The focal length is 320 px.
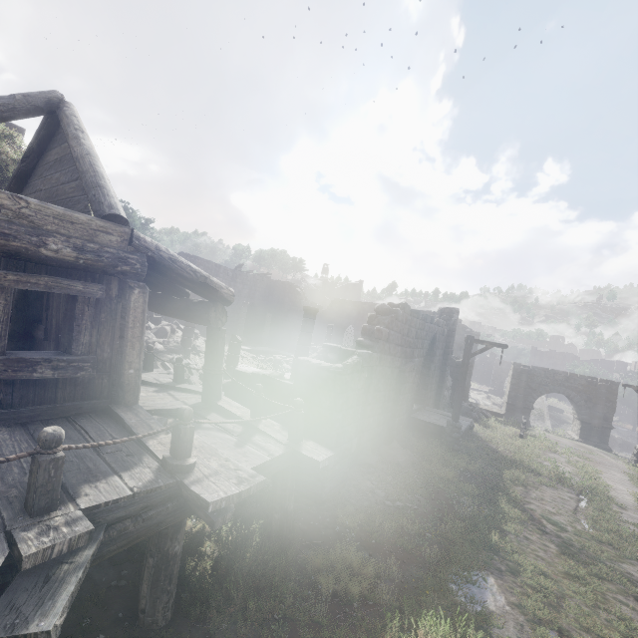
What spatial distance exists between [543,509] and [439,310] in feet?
44.2

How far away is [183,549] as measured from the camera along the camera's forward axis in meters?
5.18

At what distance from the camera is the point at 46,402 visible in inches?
185

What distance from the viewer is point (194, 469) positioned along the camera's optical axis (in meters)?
4.23

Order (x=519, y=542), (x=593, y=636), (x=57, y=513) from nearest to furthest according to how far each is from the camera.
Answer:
1. (x=57, y=513)
2. (x=593, y=636)
3. (x=519, y=542)

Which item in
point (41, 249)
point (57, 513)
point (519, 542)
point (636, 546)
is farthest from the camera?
point (636, 546)

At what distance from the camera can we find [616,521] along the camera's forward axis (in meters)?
8.73

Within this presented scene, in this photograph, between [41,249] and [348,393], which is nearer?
[41,249]

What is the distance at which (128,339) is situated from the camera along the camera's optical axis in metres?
5.39

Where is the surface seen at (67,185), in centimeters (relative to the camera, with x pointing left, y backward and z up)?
(525, -665, 278)

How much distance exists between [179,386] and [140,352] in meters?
2.63

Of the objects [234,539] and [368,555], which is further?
[368,555]

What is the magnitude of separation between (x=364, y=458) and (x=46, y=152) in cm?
1216

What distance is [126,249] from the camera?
5293 mm

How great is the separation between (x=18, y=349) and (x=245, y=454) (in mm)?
6346

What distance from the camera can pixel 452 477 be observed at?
33.2 feet

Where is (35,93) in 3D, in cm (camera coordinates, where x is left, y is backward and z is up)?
(624, -702, 497)

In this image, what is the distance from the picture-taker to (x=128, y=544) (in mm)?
3453

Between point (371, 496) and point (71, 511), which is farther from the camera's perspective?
point (371, 496)

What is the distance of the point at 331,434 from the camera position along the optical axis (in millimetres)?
7383

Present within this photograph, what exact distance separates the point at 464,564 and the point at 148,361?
889cm

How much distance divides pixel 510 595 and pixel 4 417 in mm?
8295

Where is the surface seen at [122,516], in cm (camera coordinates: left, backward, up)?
(210, -341, -211)
